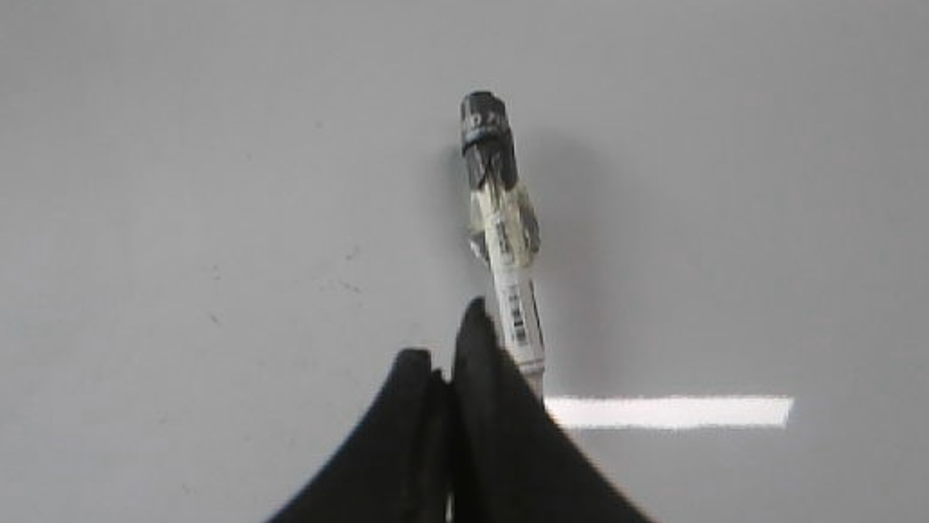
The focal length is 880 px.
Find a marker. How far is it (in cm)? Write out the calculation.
Location: (502, 219)
Endpoints: (473, 247), (538, 241)
Span in the image = √((538 − 473)² + (247 − 241)²) = 65 px
Actual span ≈ 2.7 cm
Distance = focal length × actual span / span in the image = 880 × 2.7 / 65 = 36.6 cm
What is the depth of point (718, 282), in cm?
37.7
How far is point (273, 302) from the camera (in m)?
0.369
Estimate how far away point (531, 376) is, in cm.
35.1
